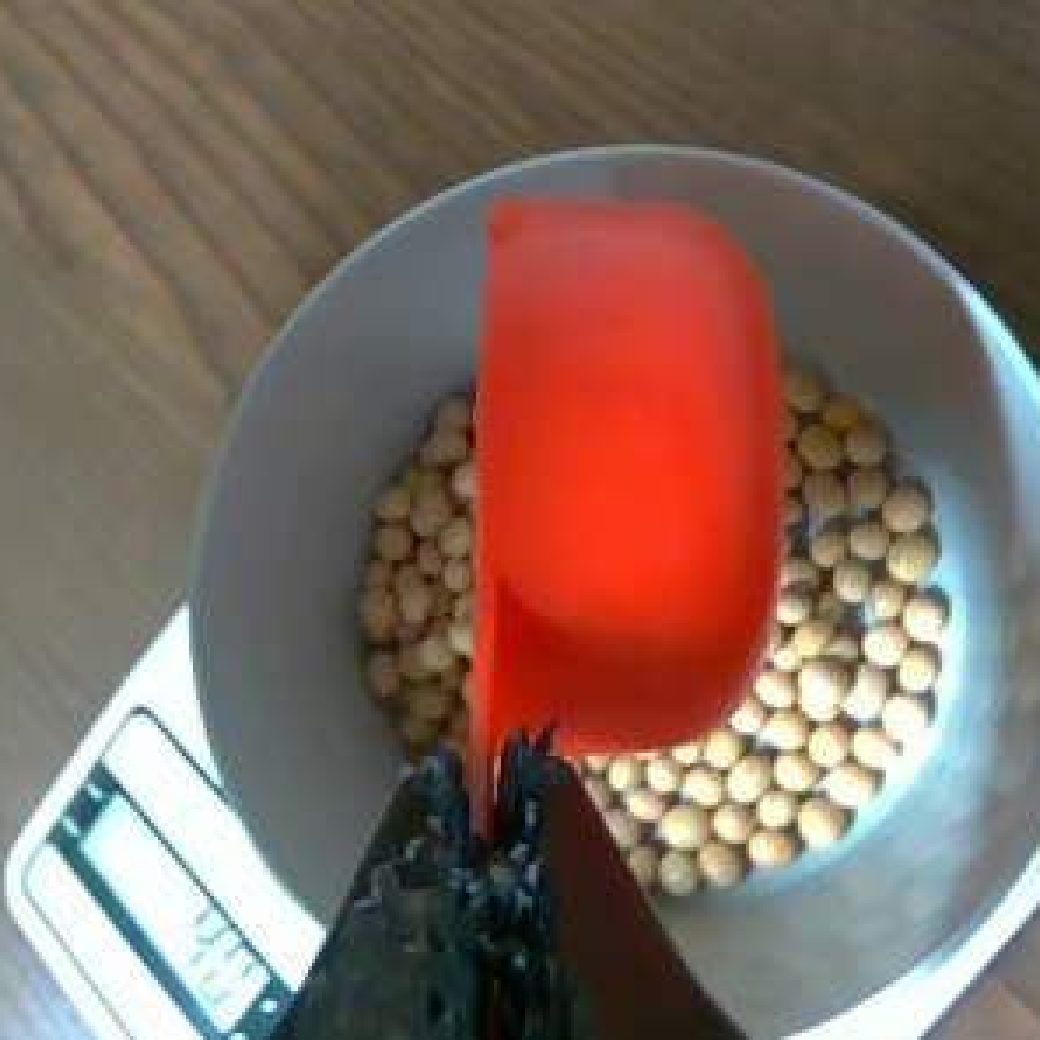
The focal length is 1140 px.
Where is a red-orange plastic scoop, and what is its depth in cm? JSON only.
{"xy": [625, 397], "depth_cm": 10.8}
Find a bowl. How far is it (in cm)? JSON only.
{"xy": [866, 915], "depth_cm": 14.5}
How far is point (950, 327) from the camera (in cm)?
14.1
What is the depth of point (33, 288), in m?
0.302
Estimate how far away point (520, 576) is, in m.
0.103
